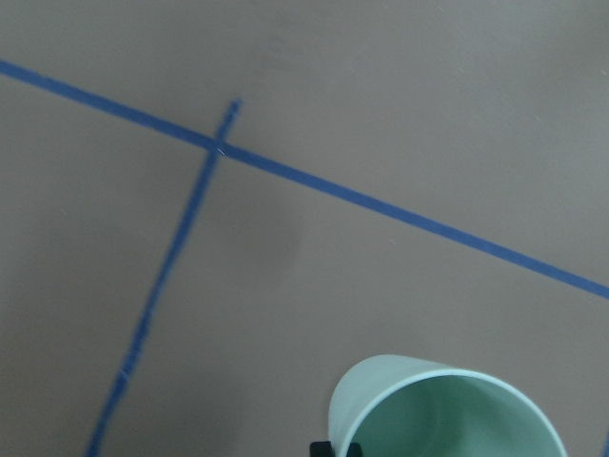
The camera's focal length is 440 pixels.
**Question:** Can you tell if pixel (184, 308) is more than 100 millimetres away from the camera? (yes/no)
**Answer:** yes

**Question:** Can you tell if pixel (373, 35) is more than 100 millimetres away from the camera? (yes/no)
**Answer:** yes

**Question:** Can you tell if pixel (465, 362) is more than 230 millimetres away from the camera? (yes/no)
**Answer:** yes

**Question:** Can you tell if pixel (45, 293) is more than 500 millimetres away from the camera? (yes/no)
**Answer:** no

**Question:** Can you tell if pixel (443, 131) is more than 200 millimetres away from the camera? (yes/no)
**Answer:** yes

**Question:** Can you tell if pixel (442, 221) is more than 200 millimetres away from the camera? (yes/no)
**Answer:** yes

